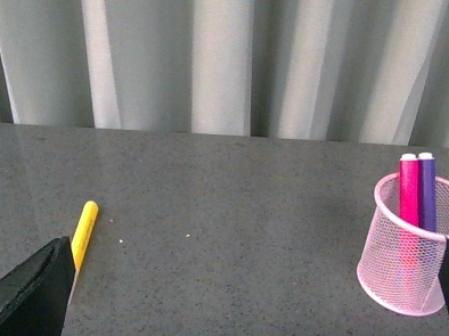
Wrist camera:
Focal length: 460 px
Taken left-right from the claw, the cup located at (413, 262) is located 15.7 cm right.
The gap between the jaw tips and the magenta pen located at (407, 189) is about 32.1 cm.
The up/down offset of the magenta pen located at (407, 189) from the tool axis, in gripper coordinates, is 14.3 cm down.
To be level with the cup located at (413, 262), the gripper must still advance 20.1 cm.
